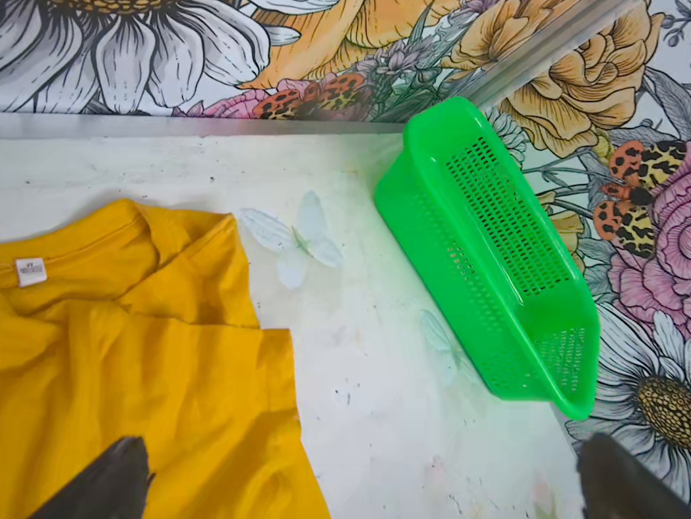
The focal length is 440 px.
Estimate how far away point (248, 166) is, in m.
0.436
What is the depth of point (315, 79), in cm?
47.8
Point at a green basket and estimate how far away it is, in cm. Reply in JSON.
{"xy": [450, 168], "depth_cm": 69.3}
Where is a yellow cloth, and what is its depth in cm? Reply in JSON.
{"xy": [6, 377], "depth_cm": 24.2}
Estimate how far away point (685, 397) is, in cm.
61.6
